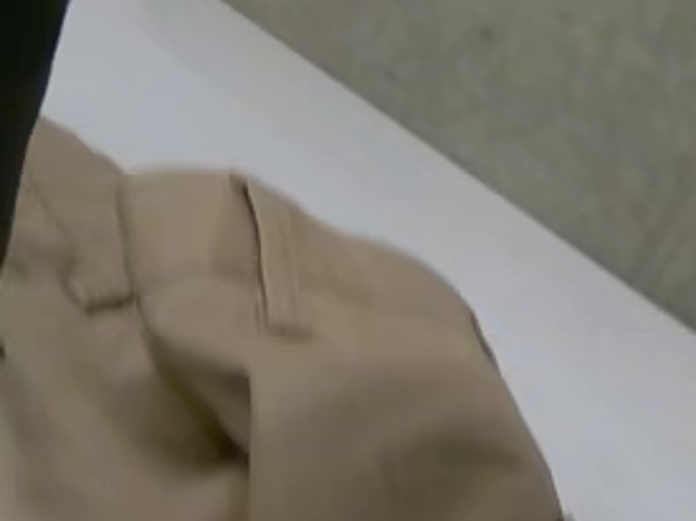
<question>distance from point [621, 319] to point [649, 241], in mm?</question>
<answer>83</answer>
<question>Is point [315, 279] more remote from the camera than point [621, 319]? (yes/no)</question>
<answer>No.</answer>
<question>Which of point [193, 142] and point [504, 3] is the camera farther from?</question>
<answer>point [504, 3]</answer>
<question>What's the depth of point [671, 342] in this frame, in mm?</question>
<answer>631</answer>
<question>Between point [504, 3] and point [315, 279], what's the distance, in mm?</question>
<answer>538</answer>
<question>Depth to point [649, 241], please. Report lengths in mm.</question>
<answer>687</answer>
